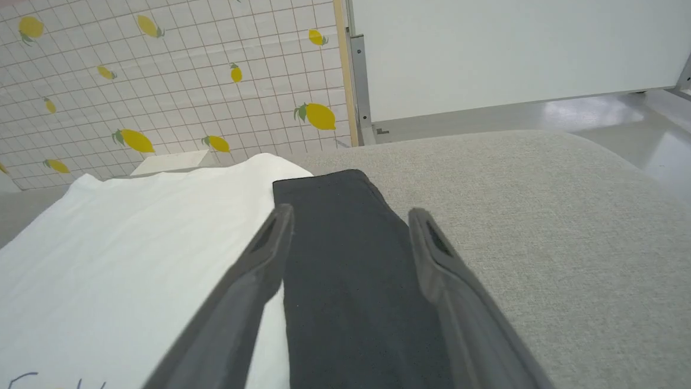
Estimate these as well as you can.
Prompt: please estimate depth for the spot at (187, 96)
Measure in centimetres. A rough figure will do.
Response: 81 centimetres

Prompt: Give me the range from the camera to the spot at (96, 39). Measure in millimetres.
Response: 709 millimetres

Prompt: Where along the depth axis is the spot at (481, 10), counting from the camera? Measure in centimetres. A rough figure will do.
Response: 83 centimetres

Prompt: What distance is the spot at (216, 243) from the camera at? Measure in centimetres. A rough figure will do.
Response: 26 centimetres

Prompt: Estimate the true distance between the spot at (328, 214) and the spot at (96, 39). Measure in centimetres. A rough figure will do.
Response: 88 centimetres

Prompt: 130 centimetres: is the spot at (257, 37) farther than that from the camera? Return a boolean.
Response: false

